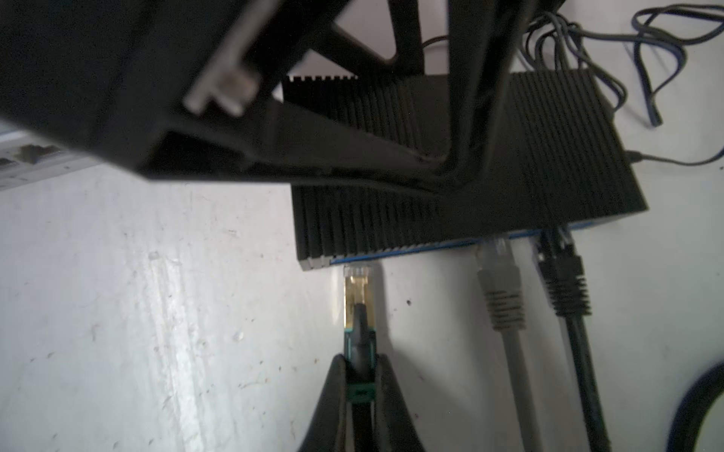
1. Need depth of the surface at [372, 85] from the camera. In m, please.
0.101 m
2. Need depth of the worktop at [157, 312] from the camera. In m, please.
0.096 m
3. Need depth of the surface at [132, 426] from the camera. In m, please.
0.087 m
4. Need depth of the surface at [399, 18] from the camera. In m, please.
0.093 m
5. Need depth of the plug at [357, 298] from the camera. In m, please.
0.093 m
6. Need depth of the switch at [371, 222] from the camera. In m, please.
0.088 m
